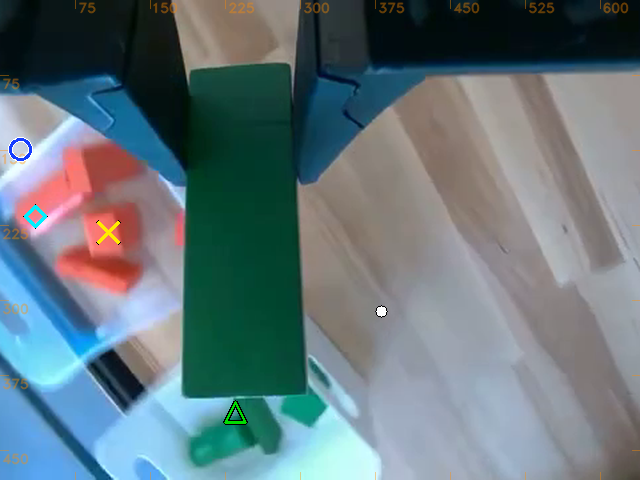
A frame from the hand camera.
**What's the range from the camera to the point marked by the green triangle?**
40.3 cm.

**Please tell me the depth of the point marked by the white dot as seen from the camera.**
35.3 cm.

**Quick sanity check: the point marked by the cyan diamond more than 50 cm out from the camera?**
No.

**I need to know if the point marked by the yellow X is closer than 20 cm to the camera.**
No.

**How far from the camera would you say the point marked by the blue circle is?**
33.6 cm.

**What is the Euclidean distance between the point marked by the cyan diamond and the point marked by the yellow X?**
6.6 cm.

